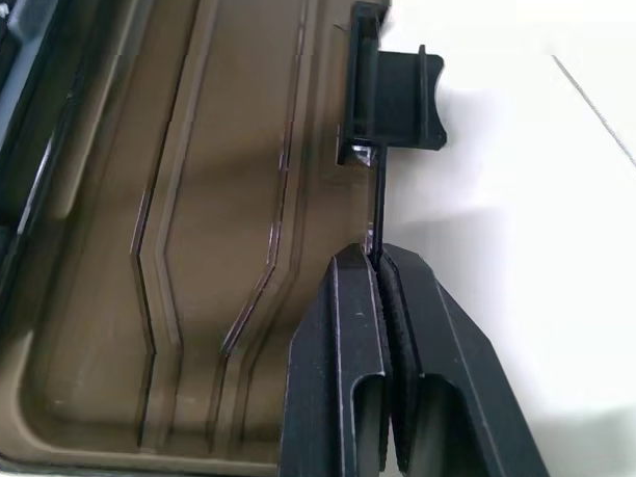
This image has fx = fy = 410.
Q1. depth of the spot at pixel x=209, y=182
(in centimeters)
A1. 10.7 cm

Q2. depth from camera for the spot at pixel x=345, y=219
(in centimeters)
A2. 10.7 cm

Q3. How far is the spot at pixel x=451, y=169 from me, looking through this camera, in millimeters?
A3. 135 mm

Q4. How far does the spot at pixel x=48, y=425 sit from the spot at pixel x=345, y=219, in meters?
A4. 0.079 m

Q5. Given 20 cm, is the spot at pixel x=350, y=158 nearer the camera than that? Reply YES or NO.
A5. YES

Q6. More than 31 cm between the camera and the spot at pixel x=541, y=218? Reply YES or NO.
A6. NO

